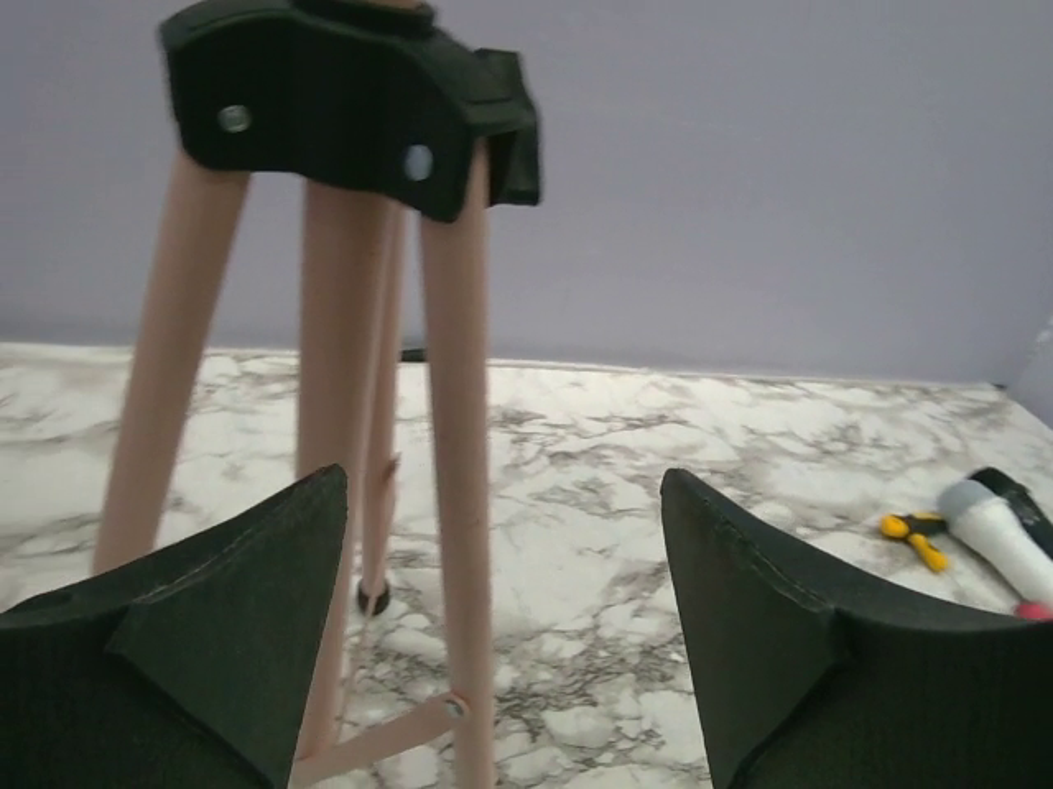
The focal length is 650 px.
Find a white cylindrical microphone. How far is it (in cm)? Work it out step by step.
Location: (978, 516)
Opposite edges: (987, 561), (1020, 524)
Size in the image = √((1020 − 987)² + (561 − 524)²) = 50 px
True size ≈ 4.0 cm
Distance from the camera = focal length × true size / size in the image = 650 × 4.0 / 50 = 52.0 cm
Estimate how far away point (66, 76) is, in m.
0.408
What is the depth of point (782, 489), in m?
0.563
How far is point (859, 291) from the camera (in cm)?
70.0
